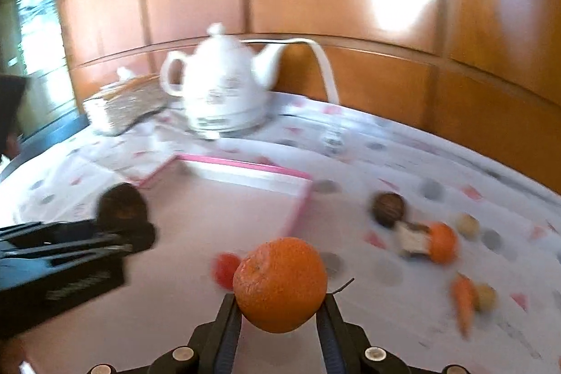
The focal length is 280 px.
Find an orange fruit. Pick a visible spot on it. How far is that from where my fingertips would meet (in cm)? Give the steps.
Where the fingertips would meet: pixel (280, 303), depth ~ 12.9 cm
Orange fruit: pixel (280, 283), depth ~ 10.2 cm
Forward = object depth - fingertip depth = 10.2 - 12.9 = -2.7 cm
Right of the fingertips ~ 0.0 cm
Down from the fingertips ~ -1.5 cm
Straight-line distance = sqrt(forward**2 + right**2 + down**2) = sqrt((-2.7)**2 + 0.0**2 + (-1.5)**2) = 3.1 cm
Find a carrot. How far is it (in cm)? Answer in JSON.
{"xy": [463, 293], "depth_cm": 20.0}
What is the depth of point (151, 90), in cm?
54.8
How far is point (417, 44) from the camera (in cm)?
33.0
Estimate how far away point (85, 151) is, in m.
0.47
